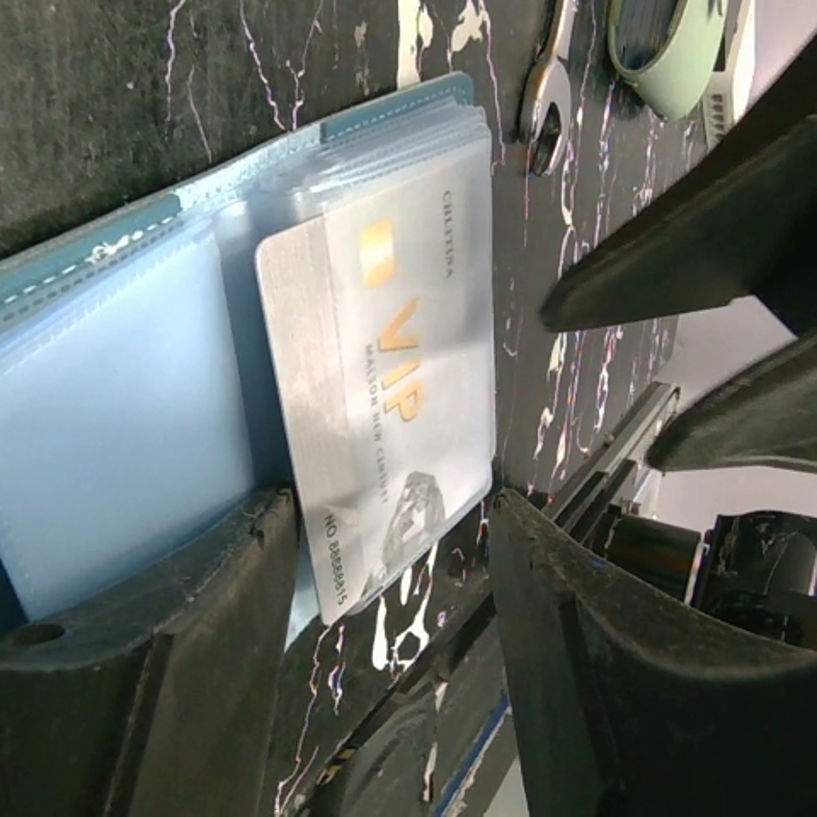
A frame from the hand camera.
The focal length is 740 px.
Q1. Teleop check — nudging the hand 350 millimetres forward, would it still be short of the silver wrench? Reply YES or NO.
A1. NO

Q2. what sideways move puts the gripper in line with the silver wrench in mm? No need to be exact.
A2. 52 millimetres to the right

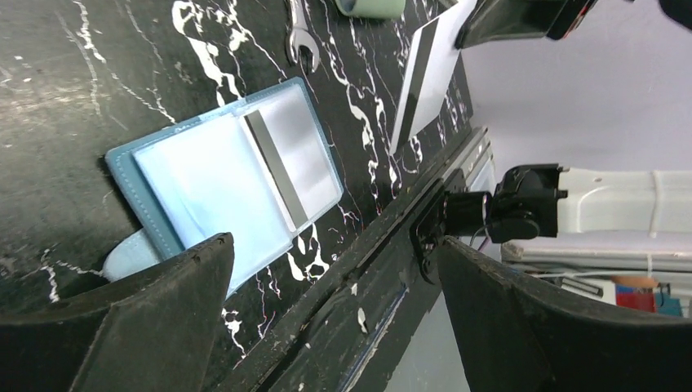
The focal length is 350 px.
Q3. Teleop check — nudging the hand 80 millimetres forward, would it still be short of the wrench? Reply YES or NO.
A3. YES

Q4. what sideways move puts the gripper in line with the thin credit card in mm? No need to be exact.
A4. 51 millimetres to the right

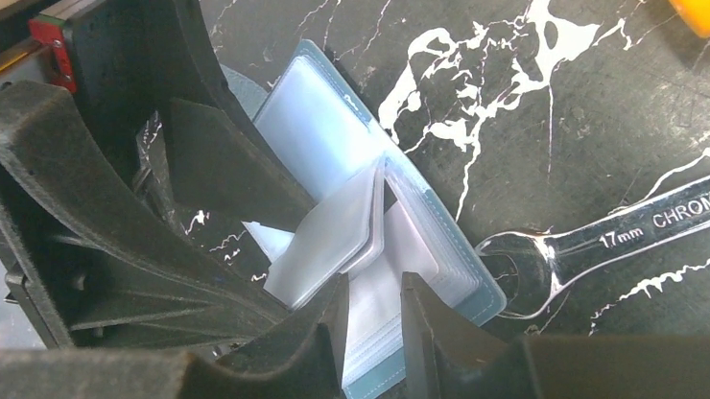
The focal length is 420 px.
Q5. Teleop check — nudging the hand 20 millimetres forward, would it still be short of the wrench? Reply YES or NO.
A5. NO

Q6. what sideways move puts the gripper in line with the wrench in mm? No need to be exact.
A6. 72 millimetres to the right

